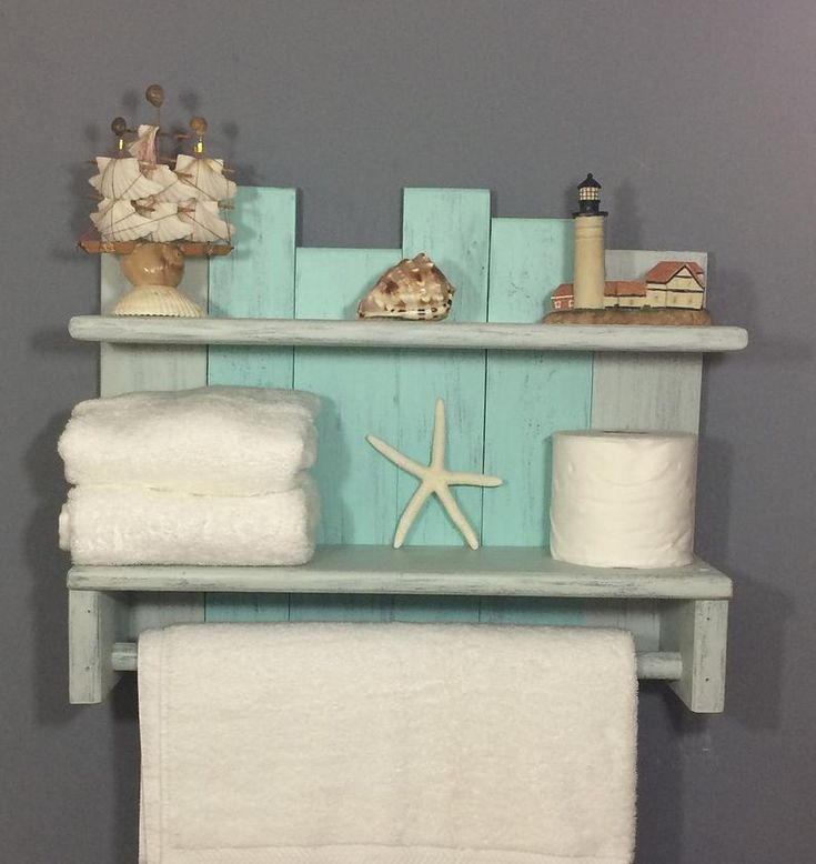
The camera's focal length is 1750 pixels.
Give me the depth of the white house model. ~1.43 metres
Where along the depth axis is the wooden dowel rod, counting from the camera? ~1.44 metres
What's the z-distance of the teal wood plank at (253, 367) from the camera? ~1.50 metres
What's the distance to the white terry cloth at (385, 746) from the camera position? ~1.41 metres
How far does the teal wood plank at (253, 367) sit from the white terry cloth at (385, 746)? ~0.34 metres
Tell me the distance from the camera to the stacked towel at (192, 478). ~1.38 metres
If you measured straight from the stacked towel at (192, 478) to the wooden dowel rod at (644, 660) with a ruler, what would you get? ~0.40 metres
